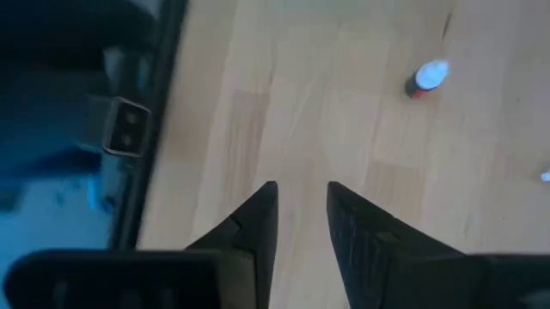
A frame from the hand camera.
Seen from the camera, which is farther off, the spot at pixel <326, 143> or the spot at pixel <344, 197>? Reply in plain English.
Of the spot at pixel <326, 143> and the spot at pixel <344, 197>, the one with the larger depth is the spot at pixel <326, 143>.
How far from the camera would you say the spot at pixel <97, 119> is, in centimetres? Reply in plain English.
The spot at pixel <97, 119> has a depth from the camera of 20.4 cm.
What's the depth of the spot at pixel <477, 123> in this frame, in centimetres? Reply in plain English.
The range from the camera to the spot at pixel <477, 123> is 22.2 cm.
